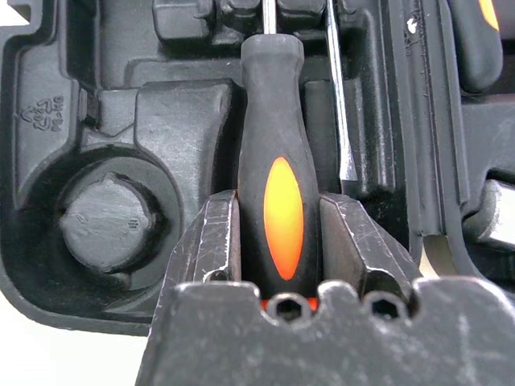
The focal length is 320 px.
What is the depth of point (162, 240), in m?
0.105
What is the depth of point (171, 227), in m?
0.106
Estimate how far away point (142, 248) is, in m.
0.098
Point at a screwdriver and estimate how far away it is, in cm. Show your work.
Pixel: (271, 194)
Edge pixels: (241, 151), (308, 147)
Apparent size = sqrt((308 - 241)**2 + (151 - 147)**2) = 67 px
Physical size ~ 1.9 cm
Depth = focal length * physical size / apparent size = 320 * 1.9 / 67 = 9.1 cm
